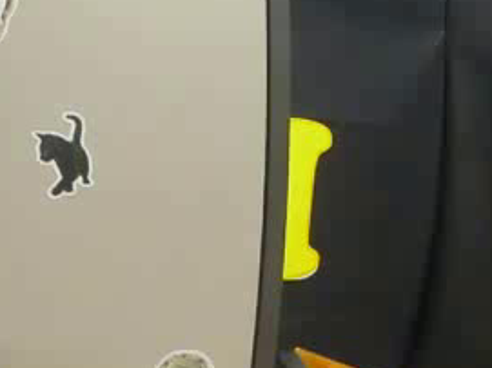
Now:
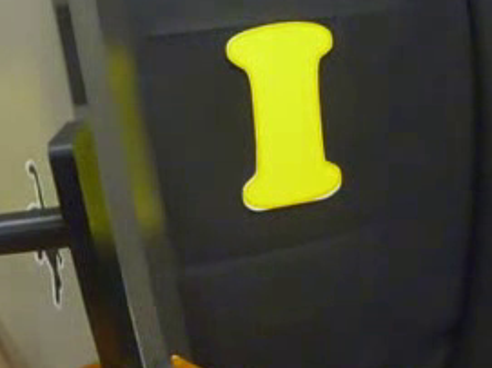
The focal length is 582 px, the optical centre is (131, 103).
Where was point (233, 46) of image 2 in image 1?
hidden
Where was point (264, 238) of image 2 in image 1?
hidden
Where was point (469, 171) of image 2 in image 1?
[419, 268]
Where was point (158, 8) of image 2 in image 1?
hidden
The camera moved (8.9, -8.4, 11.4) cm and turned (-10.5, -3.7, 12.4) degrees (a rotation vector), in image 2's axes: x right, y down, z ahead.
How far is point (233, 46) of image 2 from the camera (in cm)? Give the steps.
Match in image 1: hidden, so can't triangulate
Depth: about 80.0 cm
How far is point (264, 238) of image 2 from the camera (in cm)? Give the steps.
Match in image 1: hidden, so can't triangulate
Depth: about 84.1 cm
